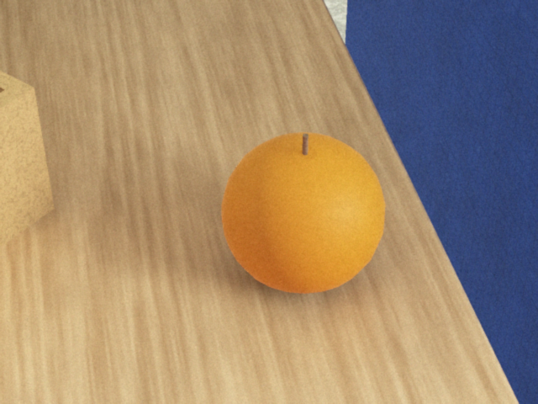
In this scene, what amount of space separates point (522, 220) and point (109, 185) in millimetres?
587

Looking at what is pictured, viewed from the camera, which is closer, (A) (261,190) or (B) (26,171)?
(A) (261,190)

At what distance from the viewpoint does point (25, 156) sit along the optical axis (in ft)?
1.74

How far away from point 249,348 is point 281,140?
0.10 meters

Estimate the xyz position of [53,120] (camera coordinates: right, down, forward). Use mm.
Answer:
(-122, -46, 621)

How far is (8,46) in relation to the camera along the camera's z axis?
67.8 centimetres

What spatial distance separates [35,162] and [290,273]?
14.4 cm

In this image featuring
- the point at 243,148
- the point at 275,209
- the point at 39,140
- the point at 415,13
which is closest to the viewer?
the point at 275,209

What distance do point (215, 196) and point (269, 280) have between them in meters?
0.09

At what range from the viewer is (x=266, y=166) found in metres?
0.48

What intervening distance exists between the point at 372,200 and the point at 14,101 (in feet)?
0.56

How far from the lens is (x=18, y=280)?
1.721 ft

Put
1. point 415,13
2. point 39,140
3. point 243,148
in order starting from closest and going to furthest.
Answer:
point 39,140 < point 243,148 < point 415,13

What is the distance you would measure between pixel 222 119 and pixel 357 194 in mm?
160

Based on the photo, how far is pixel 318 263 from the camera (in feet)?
1.57

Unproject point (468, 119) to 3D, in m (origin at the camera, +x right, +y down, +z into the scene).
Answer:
(0.213, -0.088, 1.173)

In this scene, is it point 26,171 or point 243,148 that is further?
point 243,148

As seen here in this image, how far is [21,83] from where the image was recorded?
517mm

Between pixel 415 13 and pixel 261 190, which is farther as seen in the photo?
pixel 415 13

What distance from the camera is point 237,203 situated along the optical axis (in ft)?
1.60

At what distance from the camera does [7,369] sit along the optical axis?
1.585 ft

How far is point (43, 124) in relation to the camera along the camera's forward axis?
2.029ft

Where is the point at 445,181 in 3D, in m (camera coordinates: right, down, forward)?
(0.205, -0.024, 1.275)
